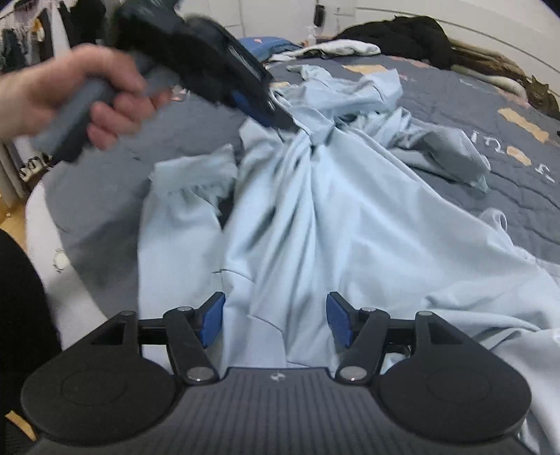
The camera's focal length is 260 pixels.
<question>The spot at pixel [385, 231] and the spot at pixel [267, 432]: which one is nearer to the camera?</question>
<answer>spot at pixel [267, 432]</answer>
<question>Determine whether the spot at pixel [264, 16] is located at a distance greater than 400 cm from the camera. Answer yes or no.</question>
<answer>no</answer>
<question>What's the depth to the spot at pixel [92, 102]? Report lengths in cm. A rough figure will do. Leave out the unit.</question>
<answer>13</answer>
